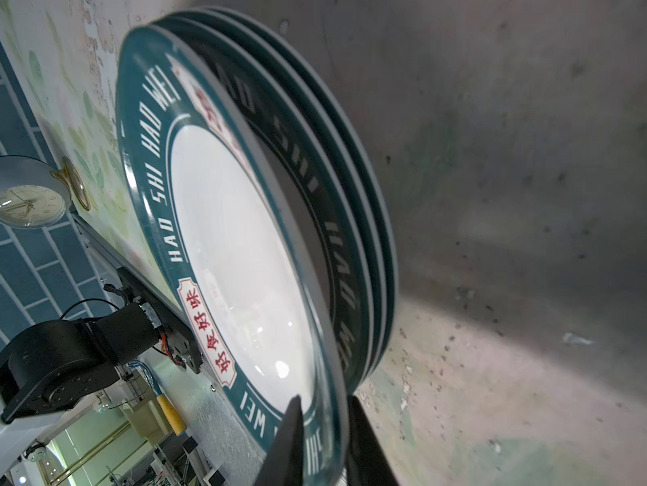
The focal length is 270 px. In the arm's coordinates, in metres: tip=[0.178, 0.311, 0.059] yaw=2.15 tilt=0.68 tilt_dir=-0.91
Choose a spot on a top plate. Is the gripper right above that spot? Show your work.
Top plate: at (236, 252)
Spot straight below the gripper: (384, 324)
Gap right in the image: about -0.081 m
Gap up in the image: about 0.016 m
Image right, in the arm's axes = (cos(yaw), sin(yaw)) = (cos(2.15), sin(2.15)) = (-0.547, 0.837)
Image up, in the arm's axes = (-sin(yaw), cos(yaw)) = (-0.837, -0.547)
Move = gap right * image right + gap up * image up = -0.081 * (-0.547, 0.837) + 0.016 * (-0.837, -0.547) = (0.031, -0.077) m
New position = tip + move = (0.178, 0.311) + (0.031, -0.077) = (0.209, 0.234) m
Length of the move = sqrt(0.031^2 + (-0.077)^2) = 0.083 m
Lined up (within 0.02 m)? 0.083 >= 0.02, so no
